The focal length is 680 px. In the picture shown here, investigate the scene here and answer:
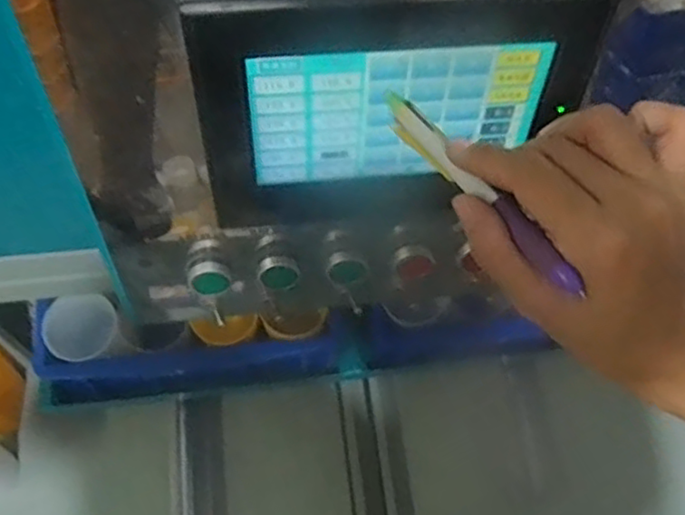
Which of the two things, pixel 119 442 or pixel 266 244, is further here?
pixel 119 442

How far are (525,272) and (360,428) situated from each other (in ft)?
1.544

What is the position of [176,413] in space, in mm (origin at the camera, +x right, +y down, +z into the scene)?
(-174, 163, 713)

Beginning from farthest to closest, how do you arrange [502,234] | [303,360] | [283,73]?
1. [303,360]
2. [283,73]
3. [502,234]

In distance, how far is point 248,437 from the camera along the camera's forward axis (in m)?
0.716

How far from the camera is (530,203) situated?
276 mm

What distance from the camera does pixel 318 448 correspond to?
2.331ft

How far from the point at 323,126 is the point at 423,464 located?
1.549 ft

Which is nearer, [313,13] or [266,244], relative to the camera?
[313,13]

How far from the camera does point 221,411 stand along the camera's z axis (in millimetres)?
719

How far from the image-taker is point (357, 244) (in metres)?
0.446

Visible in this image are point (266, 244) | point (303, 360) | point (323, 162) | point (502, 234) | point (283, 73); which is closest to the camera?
point (502, 234)

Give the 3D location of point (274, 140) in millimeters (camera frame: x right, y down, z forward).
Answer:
(-36, -62, 361)

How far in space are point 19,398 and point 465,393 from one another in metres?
0.467

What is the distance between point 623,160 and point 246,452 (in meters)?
0.540

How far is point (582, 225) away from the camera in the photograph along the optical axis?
0.873 feet

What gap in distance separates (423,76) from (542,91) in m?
0.066

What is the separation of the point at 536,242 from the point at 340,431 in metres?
0.476

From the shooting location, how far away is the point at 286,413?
72.1 cm

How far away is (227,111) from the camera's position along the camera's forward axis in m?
0.343

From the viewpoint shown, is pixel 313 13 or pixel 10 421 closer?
pixel 313 13

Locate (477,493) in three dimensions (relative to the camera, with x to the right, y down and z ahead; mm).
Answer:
(141, 246, 710)

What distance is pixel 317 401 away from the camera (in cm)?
72.0
